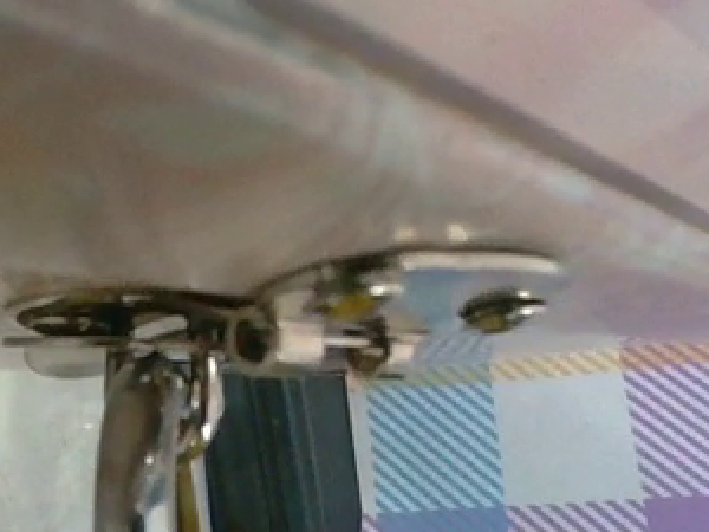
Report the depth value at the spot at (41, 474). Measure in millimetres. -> 276 mm
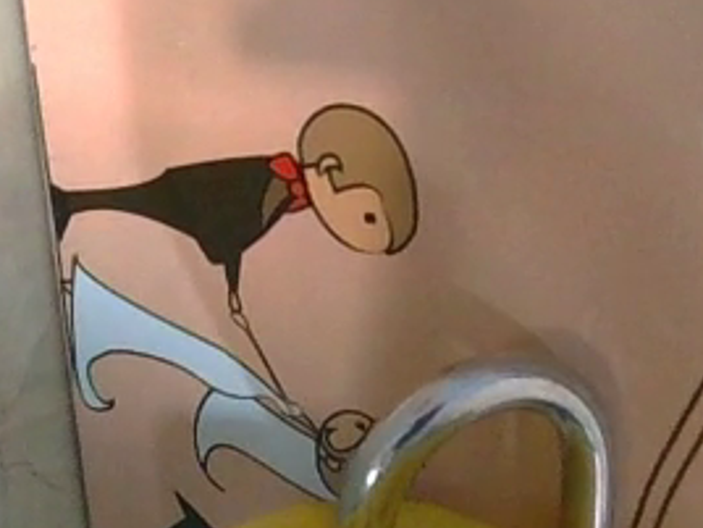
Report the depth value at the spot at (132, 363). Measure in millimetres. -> 101 mm
